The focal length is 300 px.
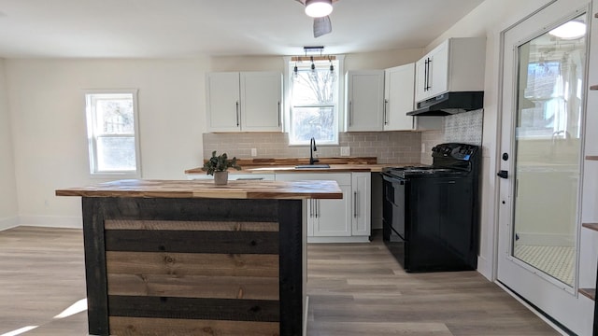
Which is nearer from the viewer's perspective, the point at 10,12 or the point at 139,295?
the point at 139,295

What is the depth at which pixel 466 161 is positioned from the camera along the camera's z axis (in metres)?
2.82

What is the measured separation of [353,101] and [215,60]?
2.05m

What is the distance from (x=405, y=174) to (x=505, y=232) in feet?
3.03

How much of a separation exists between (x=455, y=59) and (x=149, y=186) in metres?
2.76

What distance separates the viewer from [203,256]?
1.82m

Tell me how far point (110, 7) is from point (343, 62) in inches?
108

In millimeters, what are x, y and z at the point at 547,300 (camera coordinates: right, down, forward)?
(1695, 903, 2041)

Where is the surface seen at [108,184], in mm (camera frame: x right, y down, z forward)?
(-1307, 112, 2053)

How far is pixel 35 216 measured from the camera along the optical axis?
4.59 m

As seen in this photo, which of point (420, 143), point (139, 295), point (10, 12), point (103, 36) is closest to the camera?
point (139, 295)

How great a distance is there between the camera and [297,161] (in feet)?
14.0

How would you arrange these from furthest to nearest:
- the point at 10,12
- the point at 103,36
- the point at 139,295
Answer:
the point at 103,36
the point at 10,12
the point at 139,295

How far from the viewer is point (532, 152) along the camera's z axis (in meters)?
2.20

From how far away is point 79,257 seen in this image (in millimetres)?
3311

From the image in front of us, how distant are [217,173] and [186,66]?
296cm

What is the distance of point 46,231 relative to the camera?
432 centimetres

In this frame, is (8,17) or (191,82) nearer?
(8,17)

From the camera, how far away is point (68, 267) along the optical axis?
3043mm

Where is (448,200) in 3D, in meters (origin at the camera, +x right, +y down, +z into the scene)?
(1.41, 0.30, 2.80)

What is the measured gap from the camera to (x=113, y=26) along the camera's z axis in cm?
316

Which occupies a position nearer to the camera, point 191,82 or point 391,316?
point 391,316

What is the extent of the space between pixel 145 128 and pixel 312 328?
3.73m
